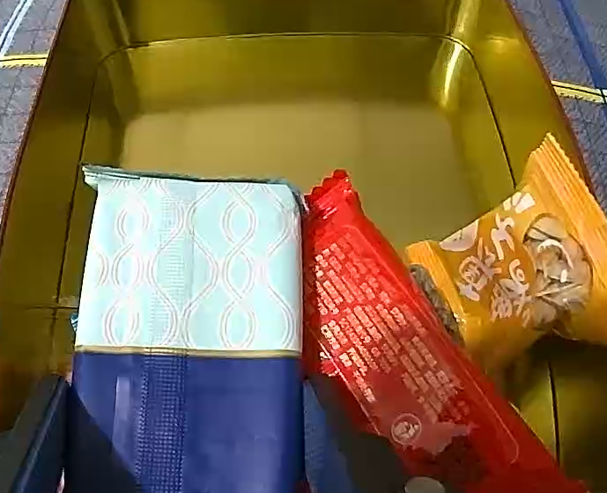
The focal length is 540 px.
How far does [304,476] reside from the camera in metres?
0.109

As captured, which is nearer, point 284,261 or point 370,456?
point 370,456

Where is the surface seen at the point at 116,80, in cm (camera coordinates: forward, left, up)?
(22.5, 8.2, 7.6)

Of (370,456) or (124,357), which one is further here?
(124,357)

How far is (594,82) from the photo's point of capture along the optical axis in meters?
0.239

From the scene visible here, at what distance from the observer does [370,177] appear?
0.208 meters

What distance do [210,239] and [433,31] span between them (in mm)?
169

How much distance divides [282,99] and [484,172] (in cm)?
8.9

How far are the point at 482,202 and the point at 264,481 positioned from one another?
0.467 ft

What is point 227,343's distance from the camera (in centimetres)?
11.6

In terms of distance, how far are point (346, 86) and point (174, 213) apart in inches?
5.02

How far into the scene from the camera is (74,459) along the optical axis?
101mm

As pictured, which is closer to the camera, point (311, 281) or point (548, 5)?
point (311, 281)

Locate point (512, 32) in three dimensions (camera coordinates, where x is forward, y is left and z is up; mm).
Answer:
(187, -84, 80)

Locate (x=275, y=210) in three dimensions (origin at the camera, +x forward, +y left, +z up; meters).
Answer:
(0.130, 0.007, 0.009)

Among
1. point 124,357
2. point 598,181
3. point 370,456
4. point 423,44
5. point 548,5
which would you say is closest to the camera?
point 370,456

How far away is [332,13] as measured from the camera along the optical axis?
0.746 feet

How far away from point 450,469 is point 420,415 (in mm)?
15

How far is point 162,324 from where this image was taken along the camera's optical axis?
11.6 centimetres

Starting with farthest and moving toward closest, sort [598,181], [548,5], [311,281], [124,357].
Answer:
1. [548,5]
2. [598,181]
3. [311,281]
4. [124,357]

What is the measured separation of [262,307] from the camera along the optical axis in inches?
4.73

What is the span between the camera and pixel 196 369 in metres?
0.113

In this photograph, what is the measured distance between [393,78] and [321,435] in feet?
0.572
